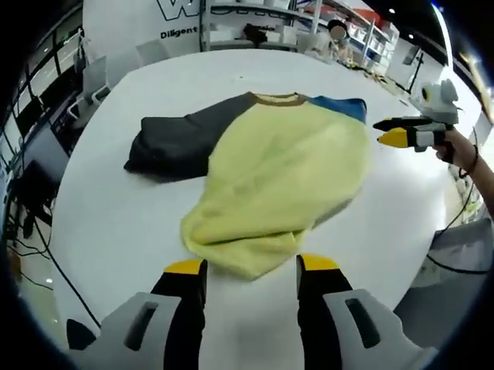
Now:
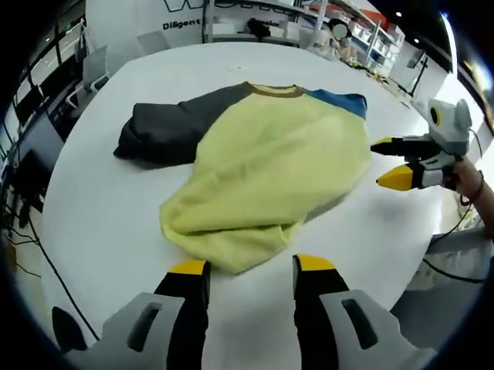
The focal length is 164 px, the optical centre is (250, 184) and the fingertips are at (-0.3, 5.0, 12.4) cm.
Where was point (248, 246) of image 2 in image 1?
[262, 252]
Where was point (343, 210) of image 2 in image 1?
[349, 214]
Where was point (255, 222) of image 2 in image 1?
[267, 230]
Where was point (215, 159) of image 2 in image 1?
[228, 172]
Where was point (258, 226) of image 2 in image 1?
[270, 233]
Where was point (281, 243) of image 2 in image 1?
[293, 248]
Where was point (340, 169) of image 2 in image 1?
[344, 175]
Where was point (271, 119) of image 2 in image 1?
[276, 129]
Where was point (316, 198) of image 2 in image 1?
[323, 204]
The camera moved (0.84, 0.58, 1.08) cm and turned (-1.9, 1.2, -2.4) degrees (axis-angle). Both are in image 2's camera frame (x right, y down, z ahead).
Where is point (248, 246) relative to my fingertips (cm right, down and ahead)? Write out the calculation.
Same point in image 1: (262, 252)
Lens distortion: small
Without the rotation = (262, 252) rotated by (1.9, -1.2, 2.4) degrees = (256, 246)
Parallax in x = 256 - 248 = 8 px, too small to triangulate
Estimated depth ≈ 13.1 cm
Right of the camera ≈ -0.2 cm
Down from the camera ≈ 5.2 cm
Offset = (right, down, depth) - fingertips = (-0.2, 5.2, 13.1) - (-0.3, 5.0, 12.4) = (0.1, 0.2, 0.7) cm
Would closing now pinch that exact spot? maybe
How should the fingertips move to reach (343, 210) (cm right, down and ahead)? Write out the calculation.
Same point in image 1: (349, 214)
Lens distortion: too large to triangulate
Estimated depth ≈ 16.8 cm
Right of the camera ≈ 10.8 cm
Down from the camera ≈ 3.1 cm
Offset = (right, down, depth) - fingertips = (10.8, 3.1, 16.8) - (-0.3, 5.0, 12.4) = (11.1, -1.9, 4.4) cm
Would closing now pinch that exact spot? no
